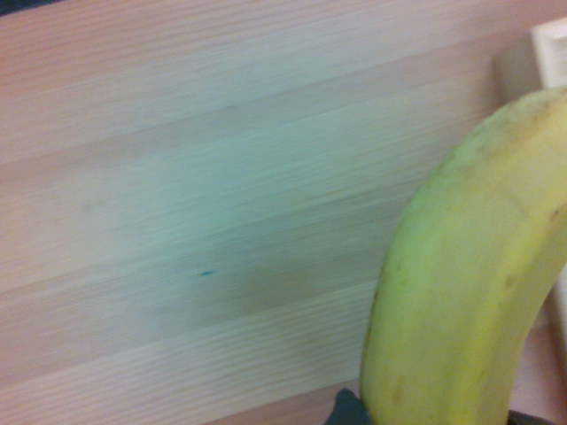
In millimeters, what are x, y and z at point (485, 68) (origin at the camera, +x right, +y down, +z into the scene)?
(93, -67, 249)

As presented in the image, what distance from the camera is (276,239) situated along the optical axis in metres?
0.24

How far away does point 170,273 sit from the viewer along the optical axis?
241mm

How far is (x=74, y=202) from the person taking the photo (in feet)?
0.78

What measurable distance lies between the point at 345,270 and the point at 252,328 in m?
0.05

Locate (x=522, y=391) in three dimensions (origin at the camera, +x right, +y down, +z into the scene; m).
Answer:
(0.109, 0.082, 0.248)

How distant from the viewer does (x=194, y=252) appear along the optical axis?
0.792 feet

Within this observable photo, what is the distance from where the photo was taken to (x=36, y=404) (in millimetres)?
237

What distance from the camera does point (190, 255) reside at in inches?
9.50

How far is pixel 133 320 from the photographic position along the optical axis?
0.24 m

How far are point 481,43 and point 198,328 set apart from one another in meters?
0.18

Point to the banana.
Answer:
(461,266)

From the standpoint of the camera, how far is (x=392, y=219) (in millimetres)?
246

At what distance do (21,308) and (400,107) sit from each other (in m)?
0.19

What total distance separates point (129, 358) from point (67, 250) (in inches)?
2.17
